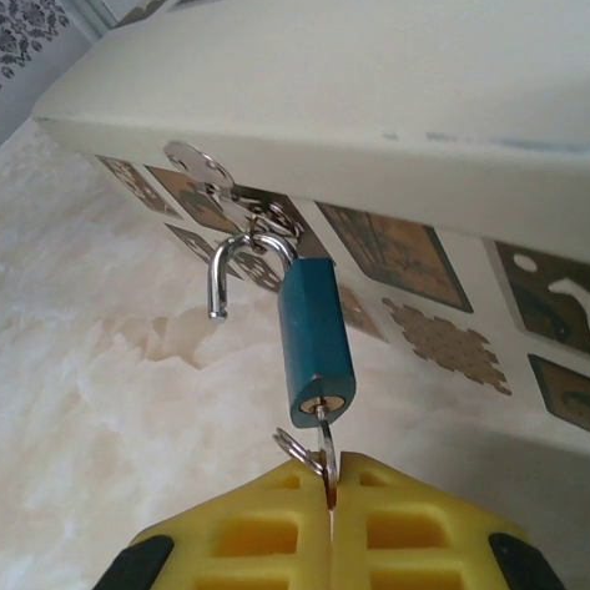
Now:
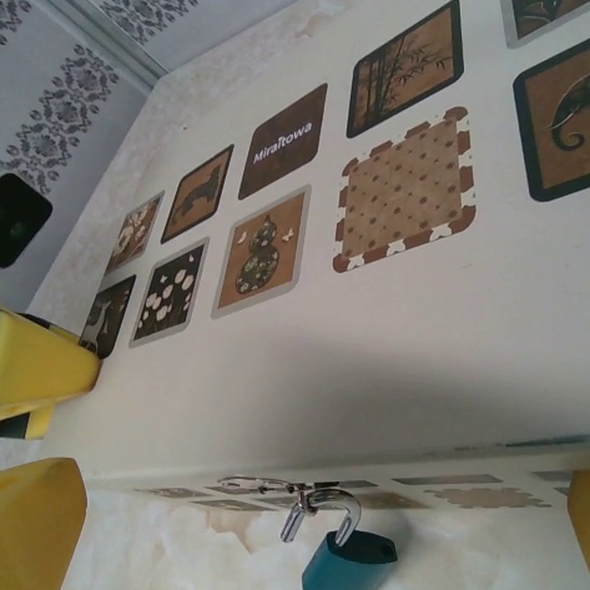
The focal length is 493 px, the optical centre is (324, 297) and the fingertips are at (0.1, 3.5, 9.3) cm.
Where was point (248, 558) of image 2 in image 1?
[196, 373]
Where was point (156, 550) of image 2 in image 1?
[69, 399]
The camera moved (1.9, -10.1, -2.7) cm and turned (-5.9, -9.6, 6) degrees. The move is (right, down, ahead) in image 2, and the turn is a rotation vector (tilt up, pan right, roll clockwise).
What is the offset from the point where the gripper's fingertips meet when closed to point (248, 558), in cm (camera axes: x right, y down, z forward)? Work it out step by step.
Match in image 1: (196, 373)
Lens distortion: small
With the camera's turn undone = (196, 373) rotated by (5.9, 9.6, -6) degrees = (288, 328)
Parallax in y = 328 − 558 = -230 px
Pixels from centre = 328 − 297 = 31 px
Depth = (focal length × move down − pixels from centre × move ahead) ÷ parallax = (493 × (-10.1) − 31 × (-2.7)) ÷ (-230) = (-4979.3 − (-83.7)) ÷ (-230) = -4895.6 ÷ (-230) = 21.3 cm
Right of the camera = (x − centre x) × depth ÷ focal length = (248 − 324) × 21.3 ÷ 493 = -3.3 cm
Down from the camera = (y − centre y) × depth ÷ focal length = (558 − 297) × 21.3 ÷ 493 = 11.3 cm
Offset = (right, down, depth) − fingertips = (-3.3, 11.3, 21.3) − (0.1, 3.5, 9.3) = (-3.4, 7.8, 12.0) cm
Between the fingers? no
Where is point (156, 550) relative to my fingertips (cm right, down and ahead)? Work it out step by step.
Match in image 1: (69, 399)
Lens distortion: small
With the camera's turn undone = (69, 399) rotated by (5.9, 9.6, -6) degrees = (178, 362)
Parallax in y = 362 − 550 = -188 px
Pixels from centre = 362 − 297 = 65 px
Depth = (focal length × move down − pixels from centre × move ahead) ÷ parallax = (493 × (-10.1) − 65 × (-2.7)) ÷ (-188) = (-4979.3 − (-175.5)) ÷ (-188) = -4803.8 ÷ (-188) = 25.6 cm
Right of the camera ≈ -8.8 cm
Down from the camera ≈ 13.4 cm
Offset = (right, down, depth) − fingertips = (-8.8, 13.4, 25.6) − (0.1, 3.5, 9.3) = (-8.9, 9.9, 16.3) cm
Between the fingers? no
